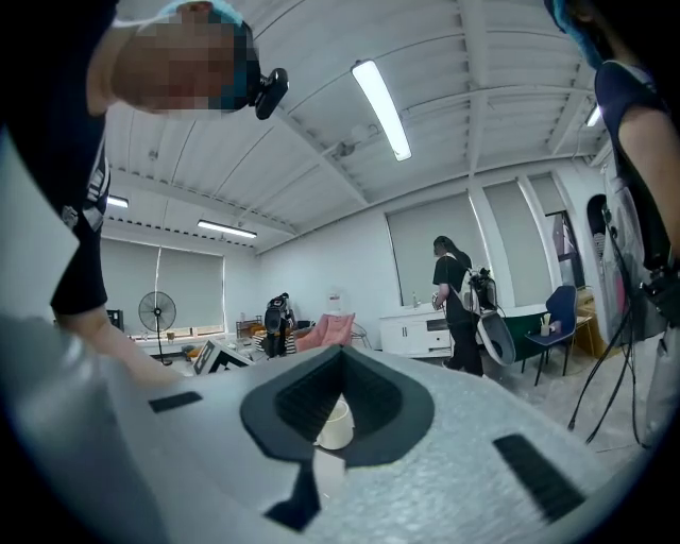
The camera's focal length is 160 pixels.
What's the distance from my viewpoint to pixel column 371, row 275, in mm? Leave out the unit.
2957

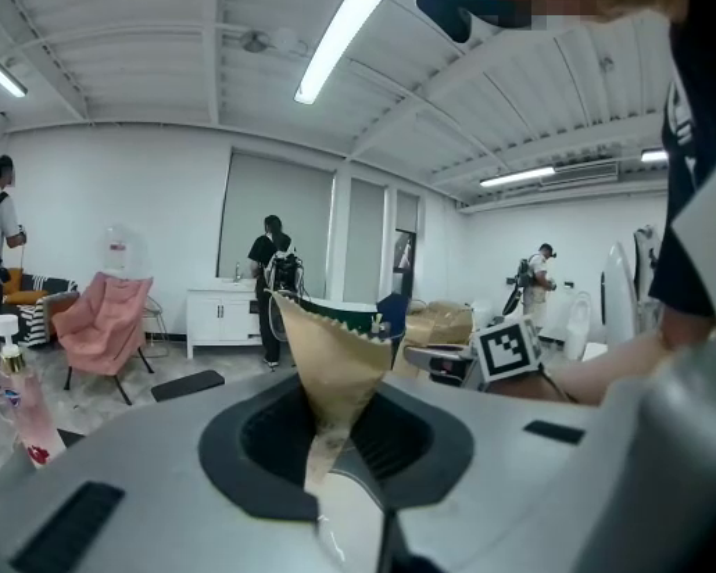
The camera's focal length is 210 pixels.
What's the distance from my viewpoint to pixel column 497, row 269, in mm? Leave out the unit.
4082

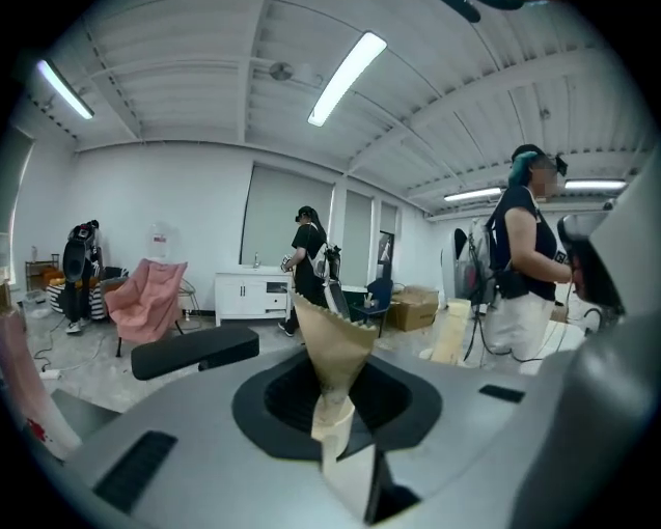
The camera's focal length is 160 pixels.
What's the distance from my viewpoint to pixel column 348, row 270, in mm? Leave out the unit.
3167

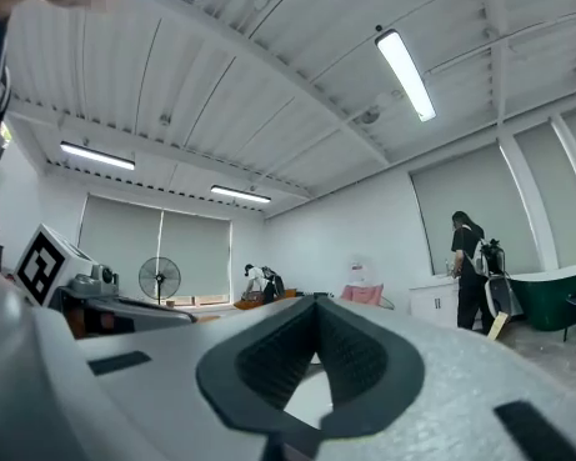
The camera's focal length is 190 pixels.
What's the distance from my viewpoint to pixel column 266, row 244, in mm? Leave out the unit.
5631

